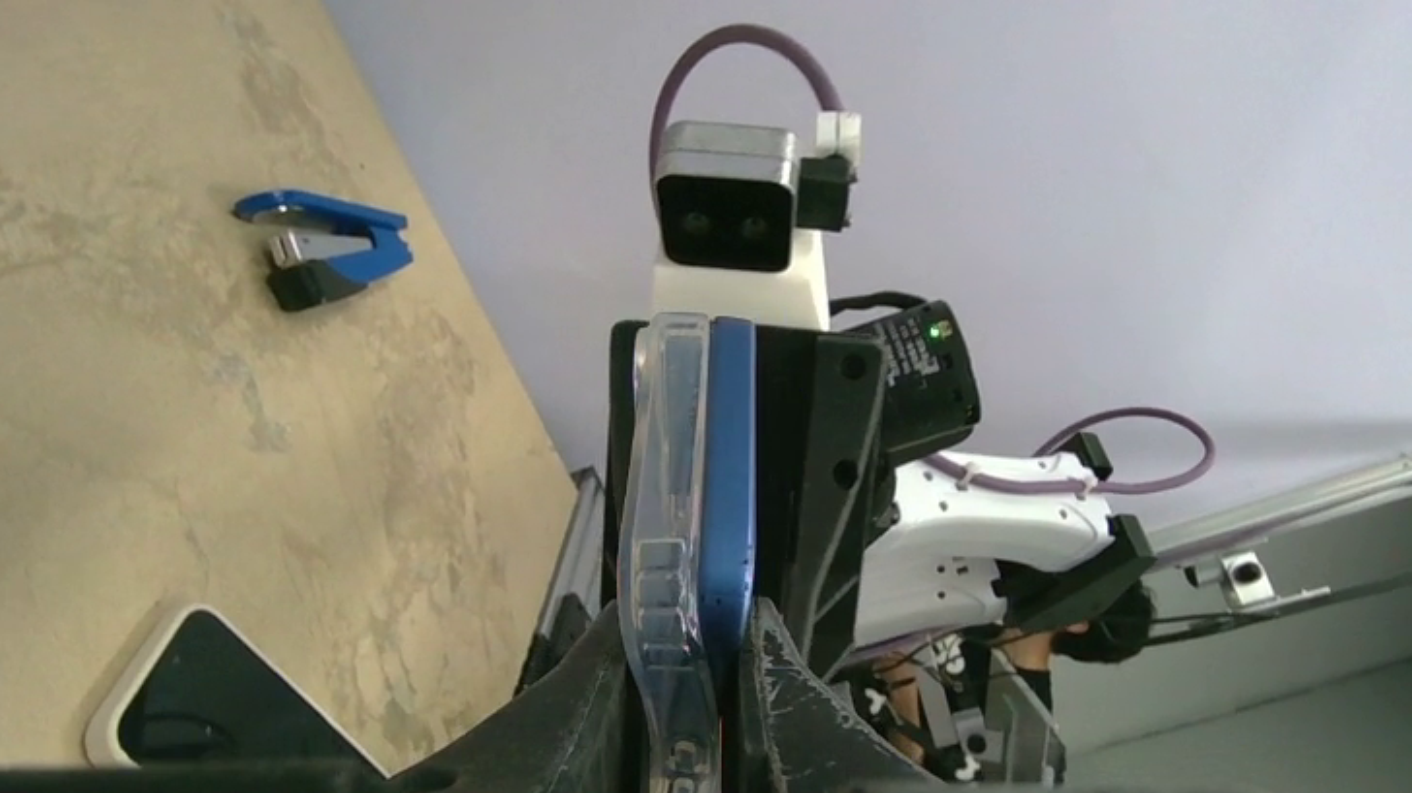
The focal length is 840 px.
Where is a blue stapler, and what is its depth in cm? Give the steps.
Location: (340, 251)
Edges: (313, 195), (343, 297)
Apparent size = √((343 - 313)² + (297 - 195)²) = 106 px
True size ≈ 5.9 cm
Distance from the camera = focal length × true size / apparent size = 840 × 5.9 / 106 = 46.8 cm
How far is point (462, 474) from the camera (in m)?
0.621
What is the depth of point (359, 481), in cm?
49.2
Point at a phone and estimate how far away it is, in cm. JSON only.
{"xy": [202, 706], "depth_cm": 32.5}
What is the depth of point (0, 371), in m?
0.302
